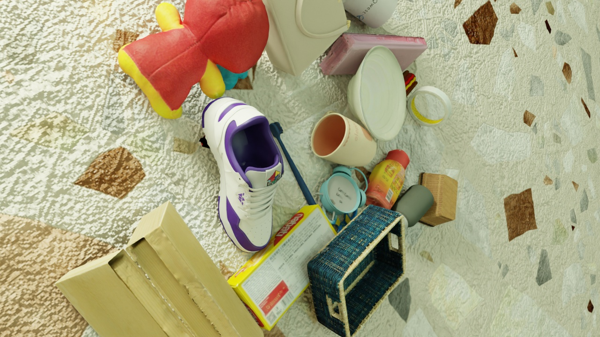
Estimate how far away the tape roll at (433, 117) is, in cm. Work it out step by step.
Opposite edges: (407, 105), (451, 105)
True span ≈ 9.5 cm
Apparent span = 451 - 407 = 44 px
Focal length ≈ 430 px
Distance = focal length · true span / apparent span = 430 · 9.5 / 44 = 92.8 cm
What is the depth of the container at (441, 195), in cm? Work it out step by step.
Opposite edges: (435, 173), (435, 226)
True span ≈ 11.4 cm
Apparent span = 226 - 173 = 53 px
Distance = focal length · true span / apparent span = 430 · 11.4 / 53 = 92.5 cm
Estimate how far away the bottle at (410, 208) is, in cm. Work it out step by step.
Opposite edges: (403, 215), (428, 189)
True span ≈ 7.4 cm
Apparent span = √((428 - 403)² + (215 - 189)²) = 36 px
Distance = focal length · true span / apparent span = 430 · 7.4 / 36 = 88.4 cm
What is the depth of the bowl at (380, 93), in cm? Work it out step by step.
Opposite edges: (378, 45), (378, 140)
True span ≈ 18.0 cm
Apparent span = 140 - 45 = 95 px
Distance = focal length · true span / apparent span = 430 · 18.0 / 95 = 81.5 cm
